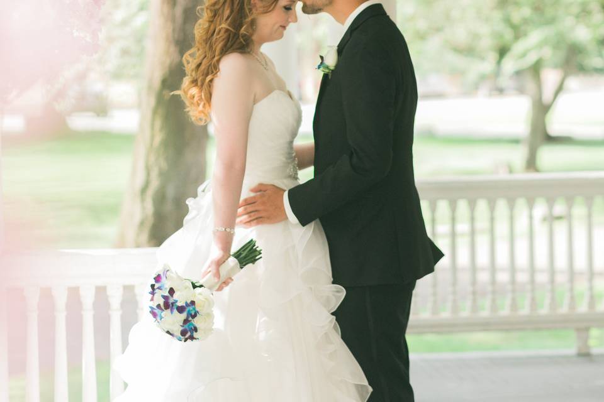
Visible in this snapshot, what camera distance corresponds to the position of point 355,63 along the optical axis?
3.91 m

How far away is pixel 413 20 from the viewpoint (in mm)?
28835

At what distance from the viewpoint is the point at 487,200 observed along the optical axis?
26.9 feet

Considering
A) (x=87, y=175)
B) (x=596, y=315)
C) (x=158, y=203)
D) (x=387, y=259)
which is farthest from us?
(x=87, y=175)

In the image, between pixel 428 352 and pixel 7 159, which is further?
pixel 7 159

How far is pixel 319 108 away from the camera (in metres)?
4.18

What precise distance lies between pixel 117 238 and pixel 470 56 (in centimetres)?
1834

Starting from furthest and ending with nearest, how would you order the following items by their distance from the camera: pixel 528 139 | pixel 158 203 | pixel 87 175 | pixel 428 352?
pixel 87 175 > pixel 528 139 > pixel 158 203 > pixel 428 352

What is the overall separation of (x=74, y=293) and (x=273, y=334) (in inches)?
529

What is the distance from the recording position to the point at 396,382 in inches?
166

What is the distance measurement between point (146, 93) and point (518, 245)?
10.1 m

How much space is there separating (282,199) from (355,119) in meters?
0.45

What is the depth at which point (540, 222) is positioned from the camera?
22.7 meters

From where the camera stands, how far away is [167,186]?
1388 cm

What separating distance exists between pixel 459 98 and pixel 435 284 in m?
30.6

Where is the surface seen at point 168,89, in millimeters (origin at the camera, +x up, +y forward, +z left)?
(1039, 13255, 1244)

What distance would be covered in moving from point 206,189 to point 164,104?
29.6 ft

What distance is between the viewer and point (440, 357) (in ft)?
27.6

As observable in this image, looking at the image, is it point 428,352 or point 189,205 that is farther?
point 428,352

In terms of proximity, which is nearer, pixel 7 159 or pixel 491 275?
pixel 491 275

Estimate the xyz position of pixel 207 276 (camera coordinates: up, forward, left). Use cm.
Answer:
(-22, 406, 27)

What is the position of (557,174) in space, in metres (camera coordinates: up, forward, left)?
(0.16, 8.44, -1.52)

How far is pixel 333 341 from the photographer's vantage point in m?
4.17
